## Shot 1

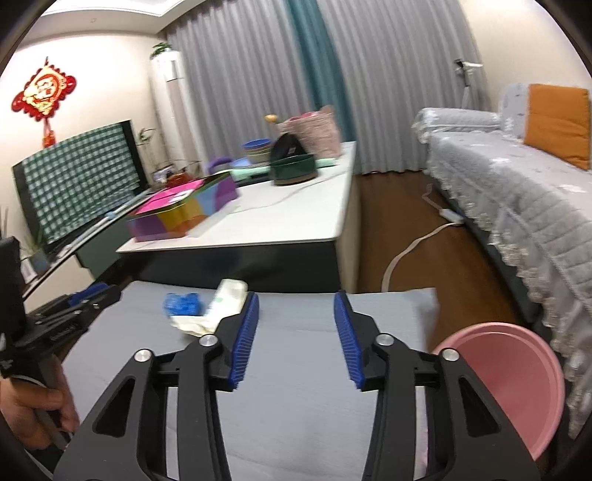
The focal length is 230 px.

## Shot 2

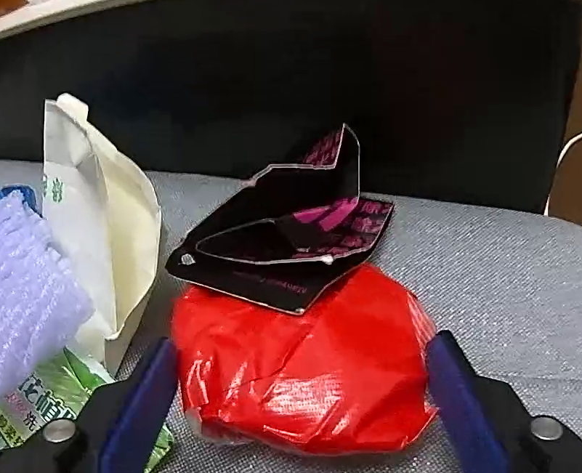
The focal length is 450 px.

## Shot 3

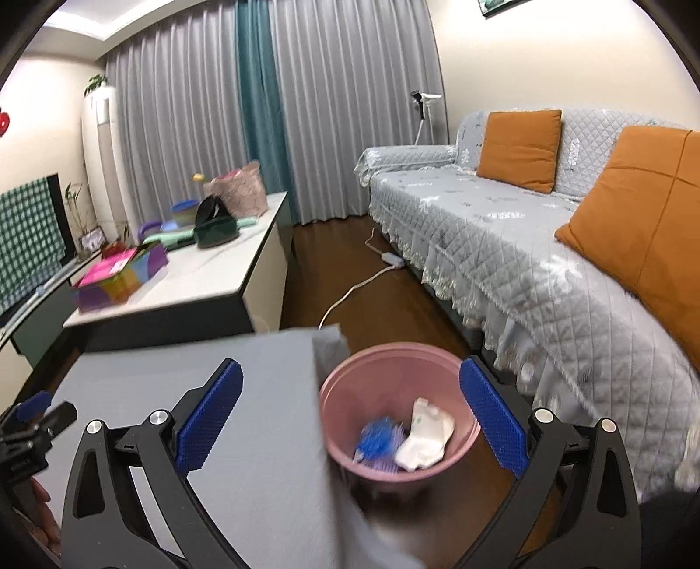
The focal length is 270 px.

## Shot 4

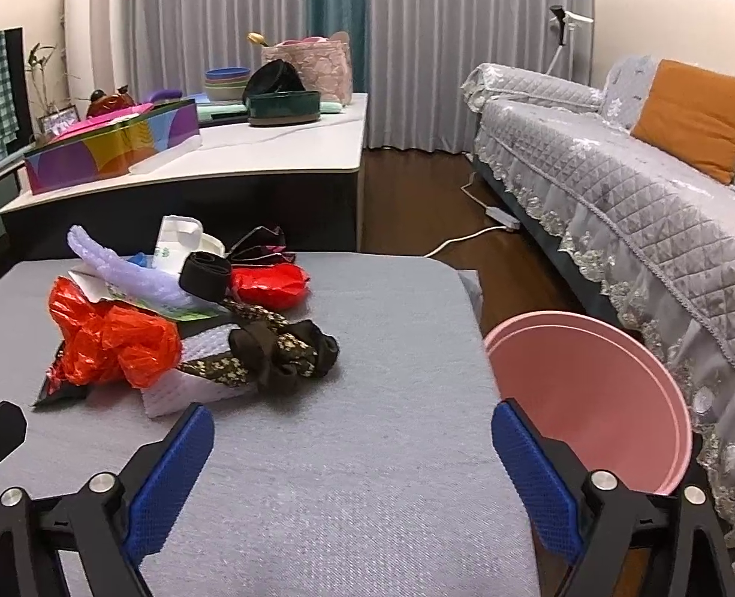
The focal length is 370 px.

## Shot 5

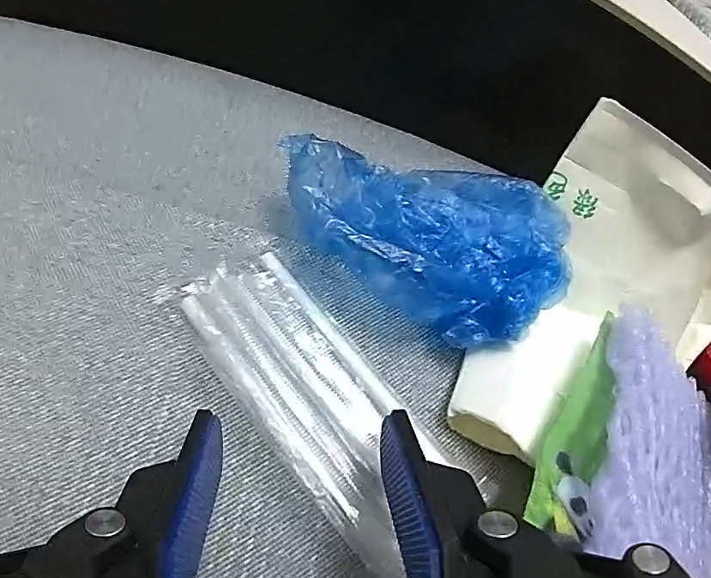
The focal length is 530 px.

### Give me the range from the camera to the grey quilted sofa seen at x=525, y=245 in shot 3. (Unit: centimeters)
I'd say 44.1 cm.

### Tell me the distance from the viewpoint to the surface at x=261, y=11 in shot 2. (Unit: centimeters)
Around 14.3 cm.

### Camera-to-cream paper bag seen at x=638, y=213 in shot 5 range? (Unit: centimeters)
I'd say 18.2 cm.

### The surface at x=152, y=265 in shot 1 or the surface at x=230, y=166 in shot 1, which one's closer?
Pretty sure it's the surface at x=152, y=265 in shot 1.

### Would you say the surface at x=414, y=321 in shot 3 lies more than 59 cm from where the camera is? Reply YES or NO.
YES.

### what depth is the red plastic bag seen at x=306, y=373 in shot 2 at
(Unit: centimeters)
It's roughly 11.2 cm from the lens.

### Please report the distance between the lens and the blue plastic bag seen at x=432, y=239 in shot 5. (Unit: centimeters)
About 15.8 cm from the camera.

